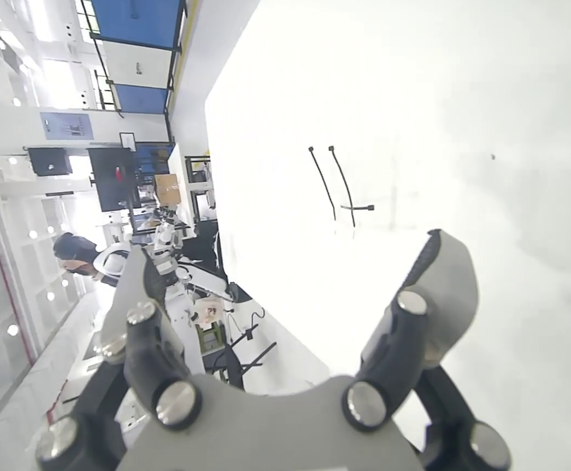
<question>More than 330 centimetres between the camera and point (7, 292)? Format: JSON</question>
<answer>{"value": true}</answer>
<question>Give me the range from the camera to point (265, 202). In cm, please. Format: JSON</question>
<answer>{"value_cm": 50.4}</answer>
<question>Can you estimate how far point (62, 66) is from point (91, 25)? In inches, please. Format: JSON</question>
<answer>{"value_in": 107.7}</answer>
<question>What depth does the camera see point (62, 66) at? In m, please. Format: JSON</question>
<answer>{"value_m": 4.498}</answer>
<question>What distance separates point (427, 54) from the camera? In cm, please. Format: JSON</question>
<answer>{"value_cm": 19.8}</answer>
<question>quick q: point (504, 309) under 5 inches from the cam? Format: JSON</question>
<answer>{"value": false}</answer>
